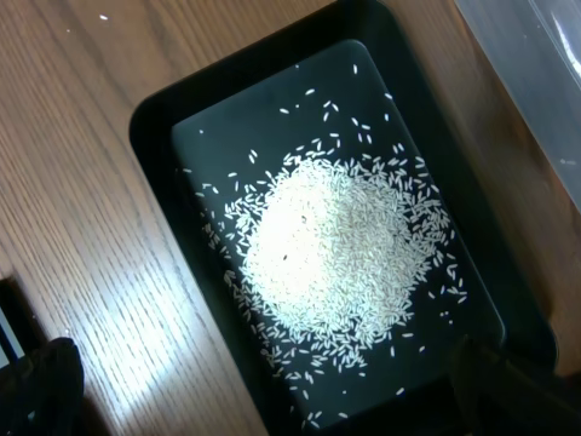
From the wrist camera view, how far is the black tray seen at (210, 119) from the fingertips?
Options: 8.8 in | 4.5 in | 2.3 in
8.8 in
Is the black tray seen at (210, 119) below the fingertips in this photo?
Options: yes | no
no
